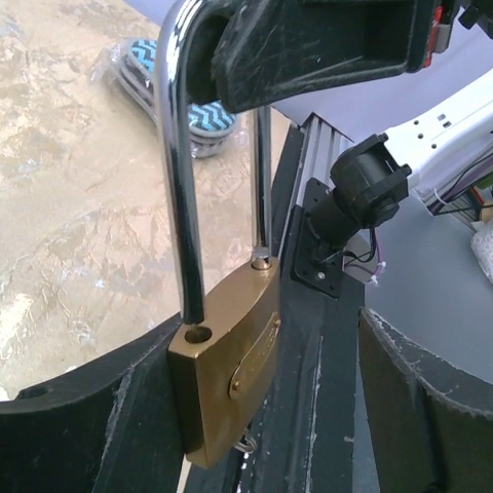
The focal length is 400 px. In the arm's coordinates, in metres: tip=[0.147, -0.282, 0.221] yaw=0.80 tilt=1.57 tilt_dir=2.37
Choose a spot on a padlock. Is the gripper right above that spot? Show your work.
Padlock: pixel (222, 349)
Where the gripper would land: (127, 452)
Error right in the image ~ -0.026 m, ignoring height (the point only appears right of the landing spot because of the viewpoint)
Error up in the image ~ -0.028 m, ignoring height (the point only appears above the landing spot because of the viewpoint)
Image right, in the arm's axes = (cos(yaw), sin(yaw)) = (cos(0.80), sin(0.80)) = (0.697, 0.717)
Image up, in the arm's axes = (-sin(yaw), cos(yaw)) = (-0.717, 0.697)
Move = error right * image right + error up * image up = -0.026 * (0.697, 0.717) + (-0.028) * (-0.717, 0.697) = (0.002, -0.038) m
Target = tip + move = (0.147, -0.282) + (0.002, -0.038) = (0.149, -0.320) m
Length of the move = sqrt(0.002**2 + (-0.038)**2) = 0.038 m
Lined up (within 0.02 m)? 0.038 >= 0.02, so no
